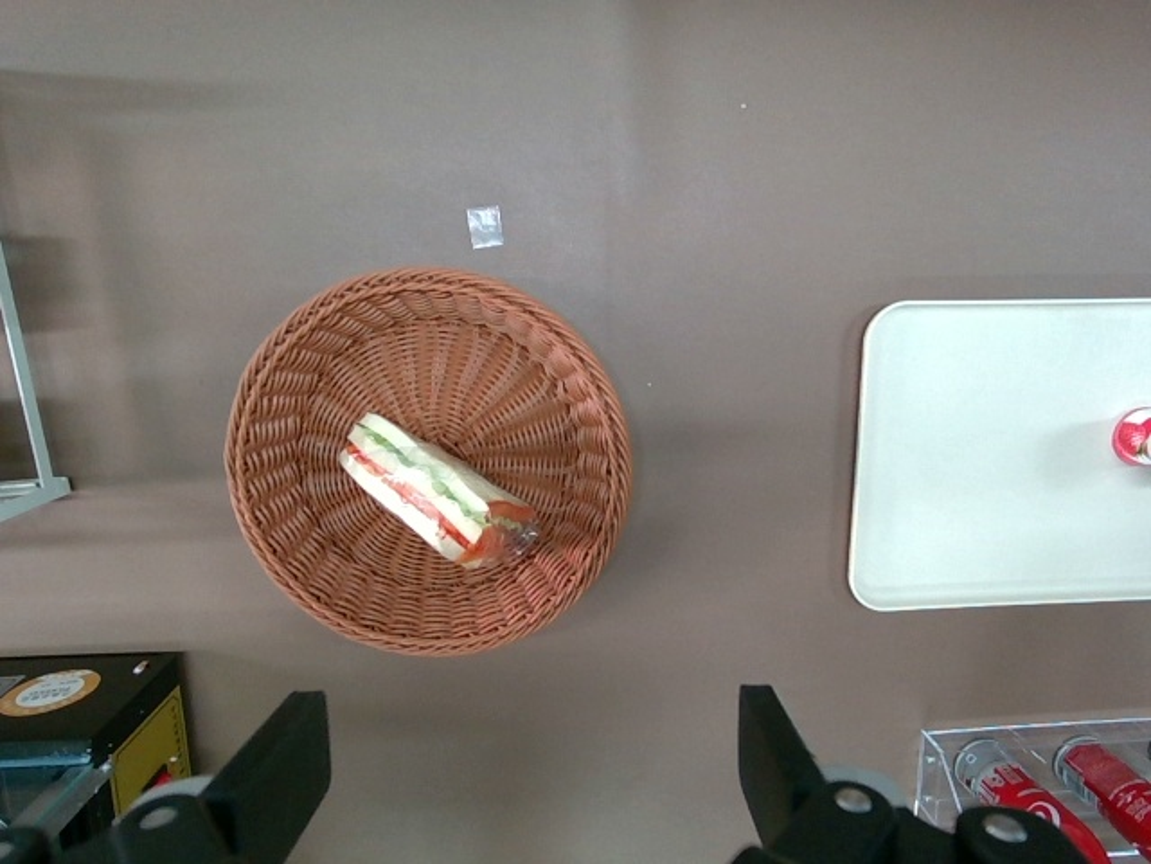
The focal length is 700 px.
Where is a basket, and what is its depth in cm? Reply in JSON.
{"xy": [288, 522], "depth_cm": 54.2}
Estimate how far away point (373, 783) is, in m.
0.62
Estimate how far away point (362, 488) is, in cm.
54.9
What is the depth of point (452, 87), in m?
0.52
